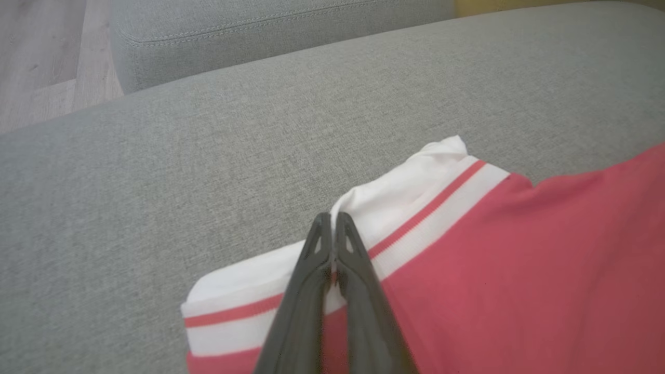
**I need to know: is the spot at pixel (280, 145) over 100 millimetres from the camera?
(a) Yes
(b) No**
(a) Yes

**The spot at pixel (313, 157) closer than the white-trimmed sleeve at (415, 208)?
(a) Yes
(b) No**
(b) No

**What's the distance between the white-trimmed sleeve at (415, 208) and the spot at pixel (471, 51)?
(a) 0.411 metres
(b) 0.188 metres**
(b) 0.188 metres

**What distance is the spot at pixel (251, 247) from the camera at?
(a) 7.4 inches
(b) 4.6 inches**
(b) 4.6 inches

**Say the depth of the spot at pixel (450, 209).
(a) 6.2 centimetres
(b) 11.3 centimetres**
(b) 11.3 centimetres

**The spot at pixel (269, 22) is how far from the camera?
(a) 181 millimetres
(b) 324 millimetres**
(b) 324 millimetres

